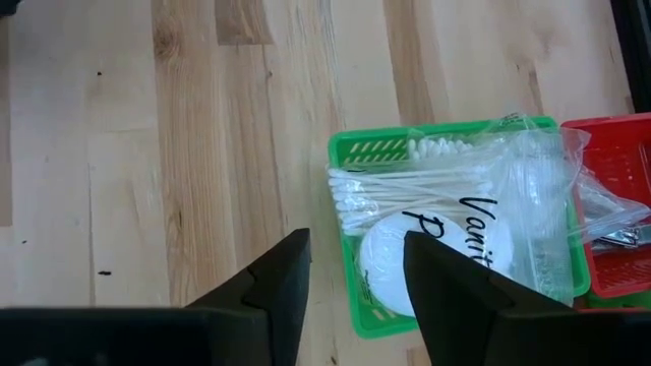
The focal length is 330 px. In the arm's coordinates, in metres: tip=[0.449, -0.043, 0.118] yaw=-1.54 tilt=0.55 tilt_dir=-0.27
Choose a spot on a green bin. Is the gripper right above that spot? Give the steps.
Green bin: at (347, 154)
Where the gripper would land: (309, 239)
Gap right in the image ≈ 0.015 m
Gap up in the image ≈ 0.049 m
Image right, in the arm's axes = (cos(yaw), sin(yaw)) = (cos(-1.54), sin(-1.54)) = (0.031, -1.000)
Image up, in the arm's axes = (-sin(yaw), cos(yaw)) = (1.000, 0.031)
Move = gap right · image right + gap up · image up = 0.015 · (0.031, -1.000) + 0.049 · (1.000, 0.031) = (0.049, -0.013) m
Goal = tip + move = (0.449, -0.043) + (0.049, -0.013) = (0.498, -0.056) m
Distance to move = √(0.049² + (-0.013)²) = 0.051 m
Lined up (within 0.02 m)? 0.051 ≥ 0.02, so no
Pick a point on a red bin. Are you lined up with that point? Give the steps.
Red bin: at (617, 153)
Where the gripper would land: (309, 239)
Gap right in the image ≈ 0.266 m
Gap up in the image ≈ 0.074 m
Image right, in the arm's axes = (cos(yaw), sin(yaw)) = (cos(-1.54), sin(-1.54)) = (0.031, -1.000)
Image up, in the arm's axes = (-sin(yaw), cos(yaw)) = (1.000, 0.031)
Move = gap right · image right + gap up · image up = 0.266 · (0.031, -1.000) + 0.074 · (1.000, 0.031) = (0.082, -0.264) m
Goal = tip + move = (0.449, -0.043) + (0.082, -0.264) = (0.531, -0.307) m
Distance to move = √(0.082² + (-0.264)²) = 0.276 m
Lined up (within 0.02 m)? 0.276 ≥ 0.02, so no
